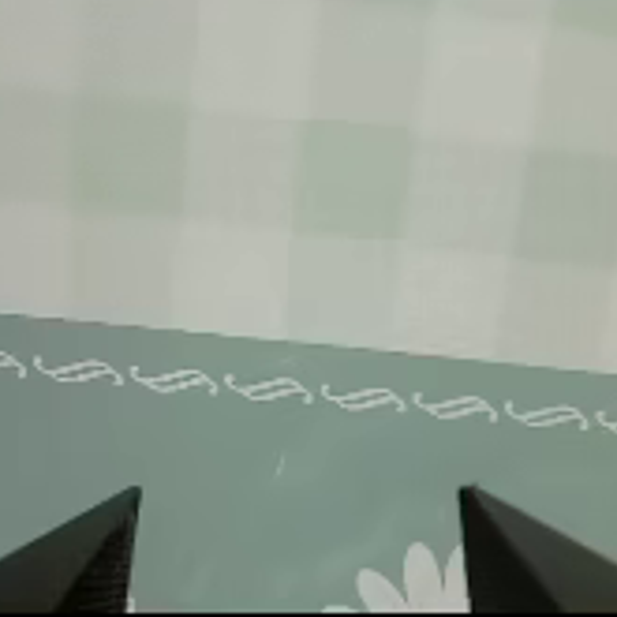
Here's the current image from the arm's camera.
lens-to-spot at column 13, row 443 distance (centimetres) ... 31.3
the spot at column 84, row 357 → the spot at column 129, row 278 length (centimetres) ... 3.4
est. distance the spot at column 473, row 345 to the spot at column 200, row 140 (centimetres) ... 12.3
